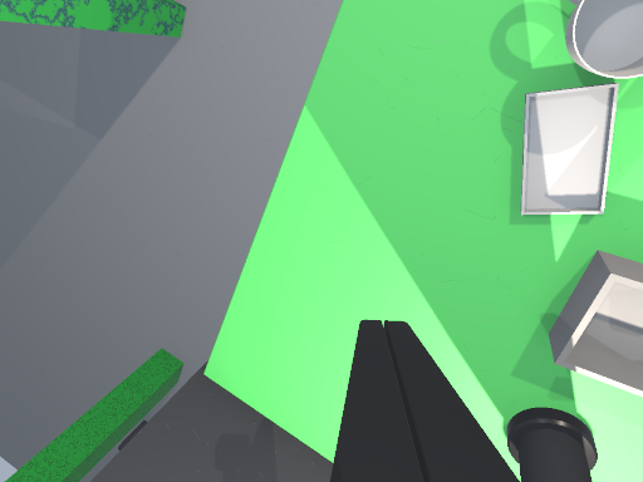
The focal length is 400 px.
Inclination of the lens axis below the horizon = 58°
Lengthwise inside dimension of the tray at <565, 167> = 10.3 cm
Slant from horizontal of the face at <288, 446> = 90°
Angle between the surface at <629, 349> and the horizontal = 0°
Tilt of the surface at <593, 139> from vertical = 90°
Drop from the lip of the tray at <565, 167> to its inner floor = 1.1 cm
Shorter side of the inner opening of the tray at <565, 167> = 6.0 cm
